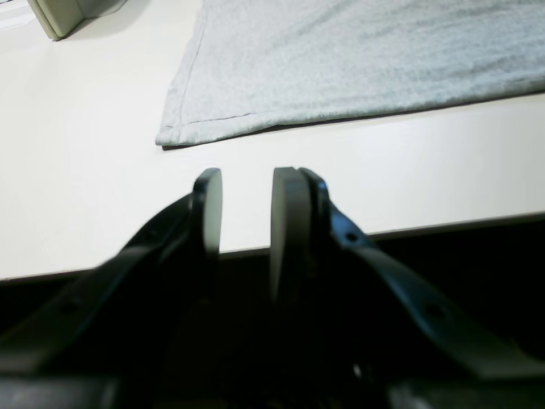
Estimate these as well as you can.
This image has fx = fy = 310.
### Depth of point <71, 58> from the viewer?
Approximately 41.3 centimeters.

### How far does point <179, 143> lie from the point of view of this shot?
26.3 centimeters.

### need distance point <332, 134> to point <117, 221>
The distance is about 17.7 centimeters.

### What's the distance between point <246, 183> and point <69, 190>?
It comes to 15.2 centimeters.

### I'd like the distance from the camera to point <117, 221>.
Point <117, 221> sits about 22.2 centimeters away.

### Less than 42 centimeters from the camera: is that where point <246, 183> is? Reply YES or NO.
YES

